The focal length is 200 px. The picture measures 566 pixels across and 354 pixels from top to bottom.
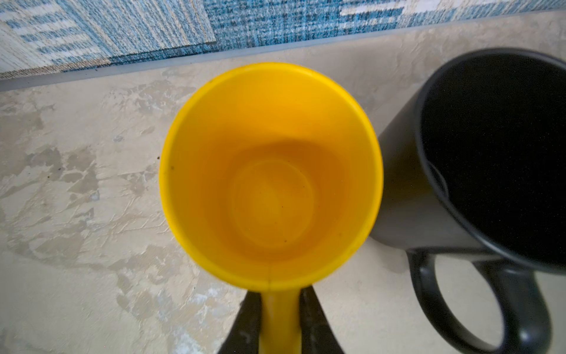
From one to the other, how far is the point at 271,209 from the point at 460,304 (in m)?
0.152

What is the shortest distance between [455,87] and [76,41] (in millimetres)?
343

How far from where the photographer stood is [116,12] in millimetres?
196

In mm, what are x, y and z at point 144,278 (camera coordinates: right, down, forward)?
(-109, 79, 161)

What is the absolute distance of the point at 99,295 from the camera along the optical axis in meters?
0.160

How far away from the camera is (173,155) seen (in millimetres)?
73

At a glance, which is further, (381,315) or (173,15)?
(173,15)

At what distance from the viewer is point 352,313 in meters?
0.145

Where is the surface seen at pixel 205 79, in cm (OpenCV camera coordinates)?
(-7.7, -9.2, 20.6)

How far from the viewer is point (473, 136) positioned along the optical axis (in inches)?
4.86

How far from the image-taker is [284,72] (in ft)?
0.266

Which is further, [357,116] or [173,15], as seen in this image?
[173,15]

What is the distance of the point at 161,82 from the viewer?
0.687 feet

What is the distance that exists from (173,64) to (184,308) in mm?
224

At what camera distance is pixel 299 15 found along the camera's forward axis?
0.214 metres

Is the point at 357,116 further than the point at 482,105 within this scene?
No

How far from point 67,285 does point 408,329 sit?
268 mm
